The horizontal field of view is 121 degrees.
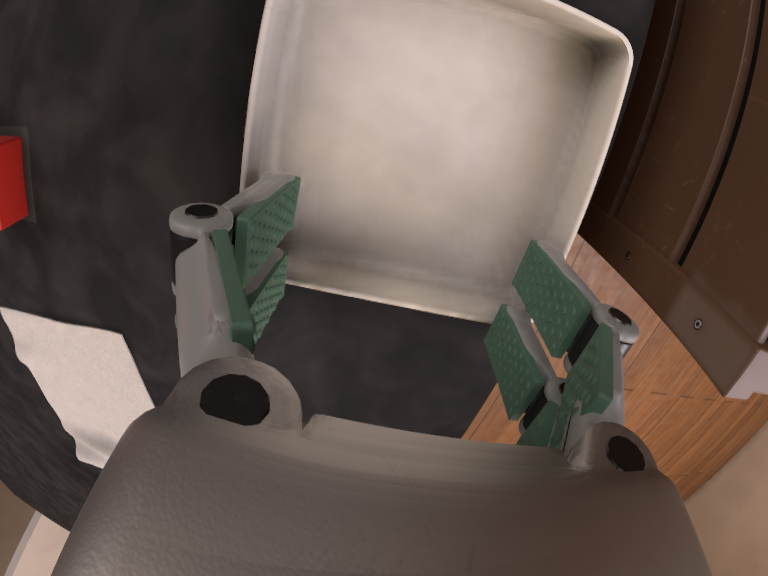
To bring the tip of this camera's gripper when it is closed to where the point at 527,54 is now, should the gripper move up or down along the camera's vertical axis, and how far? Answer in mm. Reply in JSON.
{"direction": "up", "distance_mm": 90}

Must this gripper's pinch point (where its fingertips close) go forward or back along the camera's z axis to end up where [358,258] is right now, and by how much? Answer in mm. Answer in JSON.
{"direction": "forward", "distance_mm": 35}

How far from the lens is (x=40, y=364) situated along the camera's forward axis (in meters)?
0.23

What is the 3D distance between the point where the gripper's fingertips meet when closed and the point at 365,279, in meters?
0.03

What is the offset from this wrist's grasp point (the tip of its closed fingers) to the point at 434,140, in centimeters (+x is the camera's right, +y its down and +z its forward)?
(1.3, -5.6, 0.8)

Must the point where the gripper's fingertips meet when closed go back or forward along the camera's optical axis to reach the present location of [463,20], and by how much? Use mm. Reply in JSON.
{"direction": "back", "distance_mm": 18}

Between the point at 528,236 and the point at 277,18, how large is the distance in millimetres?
137

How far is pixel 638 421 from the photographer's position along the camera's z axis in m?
1.41

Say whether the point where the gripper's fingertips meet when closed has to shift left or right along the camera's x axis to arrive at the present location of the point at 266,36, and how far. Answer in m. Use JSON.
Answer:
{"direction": "left", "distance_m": 0.046}

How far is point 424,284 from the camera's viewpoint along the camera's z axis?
0.533ft

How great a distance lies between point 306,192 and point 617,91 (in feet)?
0.43

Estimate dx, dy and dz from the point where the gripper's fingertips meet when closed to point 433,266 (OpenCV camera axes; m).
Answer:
(0.016, -0.007, 0.037)

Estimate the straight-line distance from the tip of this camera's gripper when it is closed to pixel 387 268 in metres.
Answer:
0.04

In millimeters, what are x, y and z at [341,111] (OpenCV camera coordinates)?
(-17, -70, 132)

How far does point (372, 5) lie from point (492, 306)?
13.7 centimetres

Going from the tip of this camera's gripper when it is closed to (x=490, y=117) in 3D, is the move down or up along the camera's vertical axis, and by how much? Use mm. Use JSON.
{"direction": "up", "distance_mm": 65}

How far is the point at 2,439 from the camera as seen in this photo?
1.253 feet

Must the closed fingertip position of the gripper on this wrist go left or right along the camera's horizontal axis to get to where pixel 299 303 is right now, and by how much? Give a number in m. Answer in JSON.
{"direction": "left", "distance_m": 0.050}

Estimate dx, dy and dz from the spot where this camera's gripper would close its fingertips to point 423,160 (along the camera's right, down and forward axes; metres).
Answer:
(0.009, -0.049, 0.012)

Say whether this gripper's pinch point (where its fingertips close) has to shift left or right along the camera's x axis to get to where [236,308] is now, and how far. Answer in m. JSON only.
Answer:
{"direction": "left", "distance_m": 0.030}
